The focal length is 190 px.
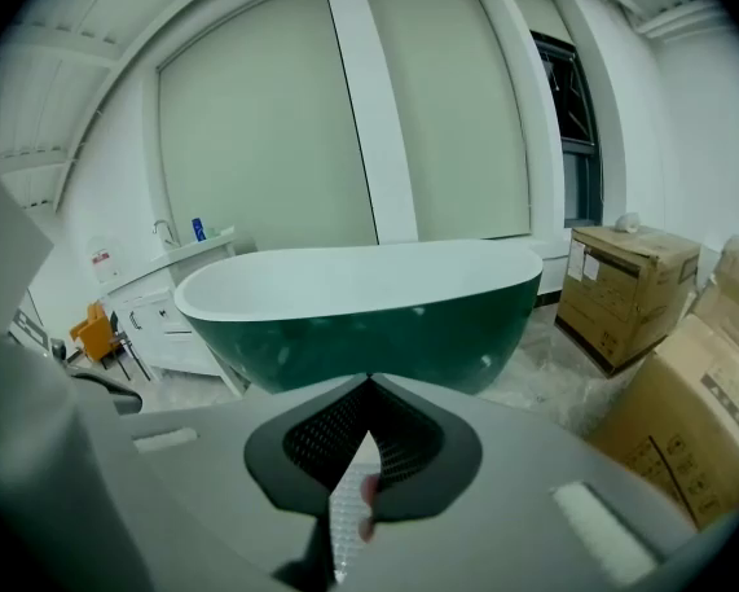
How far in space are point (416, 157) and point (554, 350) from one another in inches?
48.67

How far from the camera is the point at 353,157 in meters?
0.924

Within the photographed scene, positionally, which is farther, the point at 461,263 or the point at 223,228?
the point at 223,228

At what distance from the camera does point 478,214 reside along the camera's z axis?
39.52 inches

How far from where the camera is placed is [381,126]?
0.731 metres

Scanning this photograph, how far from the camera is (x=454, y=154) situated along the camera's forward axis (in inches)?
34.22

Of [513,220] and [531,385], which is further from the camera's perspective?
[513,220]

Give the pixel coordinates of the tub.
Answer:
[364,302]

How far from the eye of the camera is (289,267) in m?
0.898

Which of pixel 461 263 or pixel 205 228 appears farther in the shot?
pixel 205 228

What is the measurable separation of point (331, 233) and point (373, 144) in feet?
1.796

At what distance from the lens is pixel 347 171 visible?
3.158 feet

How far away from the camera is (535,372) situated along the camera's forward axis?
67.8 cm

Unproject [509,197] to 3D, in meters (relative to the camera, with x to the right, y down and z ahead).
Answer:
(0.844, -0.585, 0.937)

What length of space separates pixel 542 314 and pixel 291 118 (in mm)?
1895

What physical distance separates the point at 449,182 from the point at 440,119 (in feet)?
1.168

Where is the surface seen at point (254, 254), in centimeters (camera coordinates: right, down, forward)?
(-55.3, -19.2, 85.2)

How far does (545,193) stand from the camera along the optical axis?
779mm
